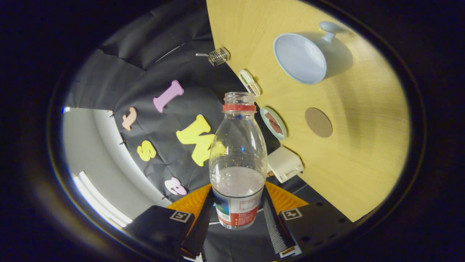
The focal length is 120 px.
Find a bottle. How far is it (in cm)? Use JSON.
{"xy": [238, 163], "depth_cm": 9.6}
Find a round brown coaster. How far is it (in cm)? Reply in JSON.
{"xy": [318, 122], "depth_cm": 29.0}
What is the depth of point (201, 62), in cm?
68.1
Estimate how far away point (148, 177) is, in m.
0.993
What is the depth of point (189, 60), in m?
0.674
